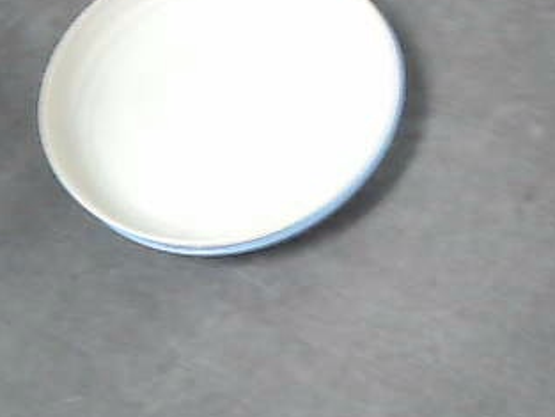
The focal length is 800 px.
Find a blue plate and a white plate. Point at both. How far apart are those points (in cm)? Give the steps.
Blue plate: pixel (371, 157), depth ~ 42.2 cm
White plate: pixel (218, 91), depth ~ 47.8 cm
Offset across the image ~ 9.9 cm
Depth offset = 47.8 - 42.2 = 5.6 cm
Straight-line distance = sqrt(offset across the image**2 + depth offset**2) = sqrt(9.9**2 + 5.6**2) = 11.4 cm
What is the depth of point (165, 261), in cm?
45.3
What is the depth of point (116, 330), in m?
0.440
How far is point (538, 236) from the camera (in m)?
0.417
